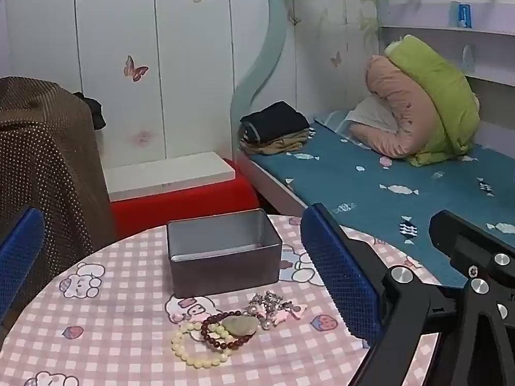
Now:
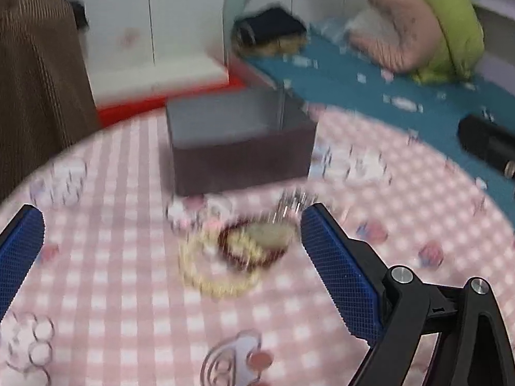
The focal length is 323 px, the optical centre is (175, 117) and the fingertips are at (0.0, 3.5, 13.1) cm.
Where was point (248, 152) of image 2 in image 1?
[230, 264]
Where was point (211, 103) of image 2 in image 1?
[202, 225]
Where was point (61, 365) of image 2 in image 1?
out of view
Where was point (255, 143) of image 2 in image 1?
[235, 258]
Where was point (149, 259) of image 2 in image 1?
[151, 339]
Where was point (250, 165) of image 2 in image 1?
[231, 274]
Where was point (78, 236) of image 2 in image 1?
[98, 322]
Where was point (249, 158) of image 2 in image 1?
[231, 268]
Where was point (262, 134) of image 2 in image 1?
[241, 251]
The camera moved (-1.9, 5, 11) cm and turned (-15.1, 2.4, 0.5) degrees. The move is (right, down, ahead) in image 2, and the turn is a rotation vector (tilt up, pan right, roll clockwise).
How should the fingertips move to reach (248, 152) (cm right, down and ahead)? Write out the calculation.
In image 1: (230, 264)
Lens distortion: too large to triangulate
Depth ~ 29.8 cm
Right of the camera ~ 6.9 cm
Down from the camera ~ 3.3 cm
From the fingertips = (right, down, depth) - fingertips = (6.9, 3.3, 29.8) - (0.0, 3.5, 13.1) = (6.9, -0.2, 16.7) cm
Would closing now pinch that exact spot? no
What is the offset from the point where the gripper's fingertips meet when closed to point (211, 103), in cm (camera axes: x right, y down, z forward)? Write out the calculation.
In image 1: (202, 225)
Lens distortion: too large to triangulate
Depth ~ 35.5 cm
Right of the camera = (x - centre x) * depth / focal length = (211 - 175) * 35.5 / 323 = 4.0 cm
Down from the camera = (y - centre y) * depth / focal length = (103 - 117) * 35.5 / 323 = -1.5 cm
From the fingertips = (right, down, depth) - fingertips = (4.0, -1.5, 35.5) - (0.0, 3.5, 13.1) = (4.0, -5.0, 22.4) cm
Would closing now pinch that exact spot? no
